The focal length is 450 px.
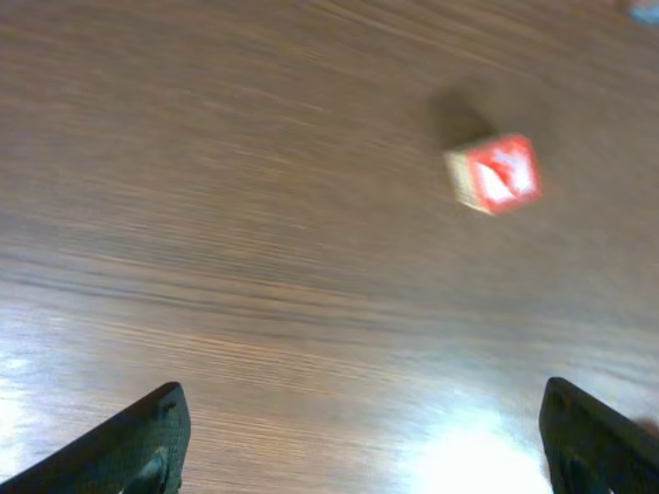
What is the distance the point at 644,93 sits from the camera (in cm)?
23.4

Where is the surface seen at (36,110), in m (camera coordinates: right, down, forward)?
(-0.137, -0.064, 0.221)

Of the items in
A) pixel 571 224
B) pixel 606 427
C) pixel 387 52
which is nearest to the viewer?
pixel 606 427

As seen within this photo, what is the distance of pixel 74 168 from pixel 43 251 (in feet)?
0.151

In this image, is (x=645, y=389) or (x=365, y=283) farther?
(x=645, y=389)

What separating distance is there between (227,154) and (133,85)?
53 mm

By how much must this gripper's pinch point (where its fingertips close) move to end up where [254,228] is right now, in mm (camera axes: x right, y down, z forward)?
(-46, -44, 144)

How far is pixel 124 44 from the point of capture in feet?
0.710

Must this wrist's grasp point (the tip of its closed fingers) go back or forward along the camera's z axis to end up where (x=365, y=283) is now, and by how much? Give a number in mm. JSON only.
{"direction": "forward", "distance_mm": 153}

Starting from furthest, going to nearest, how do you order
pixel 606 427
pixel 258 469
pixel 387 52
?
pixel 258 469, pixel 387 52, pixel 606 427

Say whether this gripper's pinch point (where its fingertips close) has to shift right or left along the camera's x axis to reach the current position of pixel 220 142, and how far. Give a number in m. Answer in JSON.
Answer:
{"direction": "left", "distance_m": 0.061}

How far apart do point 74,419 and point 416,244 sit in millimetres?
211

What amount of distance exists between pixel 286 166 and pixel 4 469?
228 millimetres

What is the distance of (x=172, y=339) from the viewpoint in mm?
249

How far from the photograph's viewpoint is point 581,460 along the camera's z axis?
76mm

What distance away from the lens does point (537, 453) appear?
28.1 cm

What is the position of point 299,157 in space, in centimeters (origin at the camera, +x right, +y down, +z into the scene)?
(-1.5, -4.6, 23.2)

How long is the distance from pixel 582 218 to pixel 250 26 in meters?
0.208

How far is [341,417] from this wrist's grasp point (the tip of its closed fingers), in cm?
18.4

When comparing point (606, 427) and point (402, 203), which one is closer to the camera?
point (606, 427)

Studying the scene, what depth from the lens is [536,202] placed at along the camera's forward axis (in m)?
0.244

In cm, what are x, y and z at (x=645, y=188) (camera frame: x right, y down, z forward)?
(18.6, -3.4, 24.6)

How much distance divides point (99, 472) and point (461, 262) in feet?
0.699

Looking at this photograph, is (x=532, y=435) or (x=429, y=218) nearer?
(x=429, y=218)

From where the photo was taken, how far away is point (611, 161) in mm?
241

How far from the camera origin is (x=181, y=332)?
24.8cm

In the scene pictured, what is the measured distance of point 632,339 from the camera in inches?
10.51
